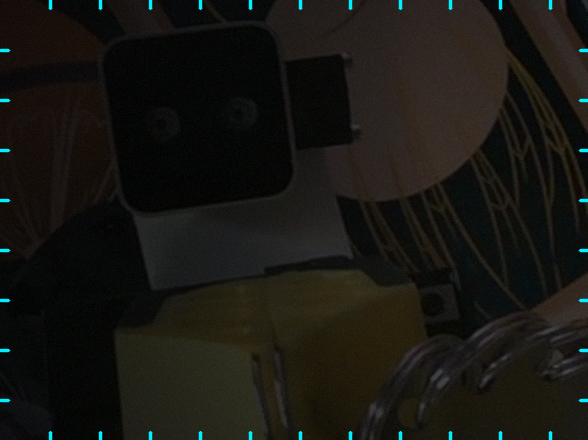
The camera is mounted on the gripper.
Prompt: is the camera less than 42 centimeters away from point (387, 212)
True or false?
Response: False

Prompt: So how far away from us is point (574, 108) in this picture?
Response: Point (574, 108) sits about 83.2 centimeters away.

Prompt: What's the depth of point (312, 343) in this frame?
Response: I'd say 11.3 centimeters.

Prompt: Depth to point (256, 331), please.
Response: It's 12.0 centimeters away.

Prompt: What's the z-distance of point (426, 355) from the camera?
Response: Depth: 11.4 centimeters.

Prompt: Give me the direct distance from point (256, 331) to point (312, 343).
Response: approx 1.1 centimeters

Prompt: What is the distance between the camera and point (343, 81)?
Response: About 20.5 centimeters.

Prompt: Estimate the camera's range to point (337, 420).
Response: 11.1 centimeters, roughly.

